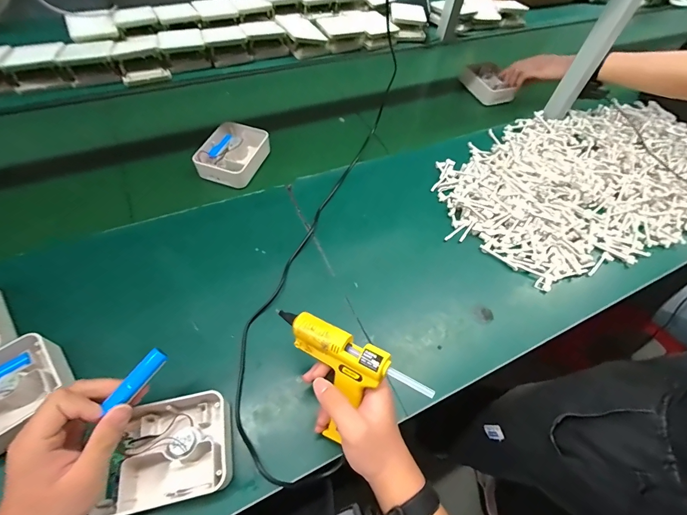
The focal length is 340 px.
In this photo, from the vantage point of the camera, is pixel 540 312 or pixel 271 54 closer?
pixel 540 312

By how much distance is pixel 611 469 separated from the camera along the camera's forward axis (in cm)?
37.9

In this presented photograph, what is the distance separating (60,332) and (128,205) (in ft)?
0.917

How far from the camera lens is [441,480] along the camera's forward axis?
102.3cm

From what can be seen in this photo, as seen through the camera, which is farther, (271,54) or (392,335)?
(271,54)

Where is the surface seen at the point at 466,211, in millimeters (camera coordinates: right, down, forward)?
(223, -83, 610)

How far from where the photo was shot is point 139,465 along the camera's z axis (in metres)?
0.374

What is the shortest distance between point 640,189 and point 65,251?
1.052 m

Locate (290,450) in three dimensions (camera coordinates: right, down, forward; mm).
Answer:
(-63, 232, 405)

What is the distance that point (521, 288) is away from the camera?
0.549 m

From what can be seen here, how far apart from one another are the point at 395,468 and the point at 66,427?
0.316m

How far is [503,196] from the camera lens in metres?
0.620

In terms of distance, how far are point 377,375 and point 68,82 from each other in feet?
2.814

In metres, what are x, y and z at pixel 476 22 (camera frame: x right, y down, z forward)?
(0.424, -0.747, 1.075)

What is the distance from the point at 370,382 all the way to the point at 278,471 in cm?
16.1

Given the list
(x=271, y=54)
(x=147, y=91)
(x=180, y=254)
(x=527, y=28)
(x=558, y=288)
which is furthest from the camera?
(x=527, y=28)

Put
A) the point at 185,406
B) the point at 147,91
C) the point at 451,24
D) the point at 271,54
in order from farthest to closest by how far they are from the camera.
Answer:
the point at 451,24 → the point at 271,54 → the point at 147,91 → the point at 185,406

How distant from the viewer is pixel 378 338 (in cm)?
49.1

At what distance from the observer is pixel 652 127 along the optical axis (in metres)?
0.787

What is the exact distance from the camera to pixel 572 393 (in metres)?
0.458

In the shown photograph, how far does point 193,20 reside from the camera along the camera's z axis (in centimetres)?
92.6

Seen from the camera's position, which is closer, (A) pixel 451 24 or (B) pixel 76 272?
(B) pixel 76 272

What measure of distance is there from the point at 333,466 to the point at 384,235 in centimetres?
35.2
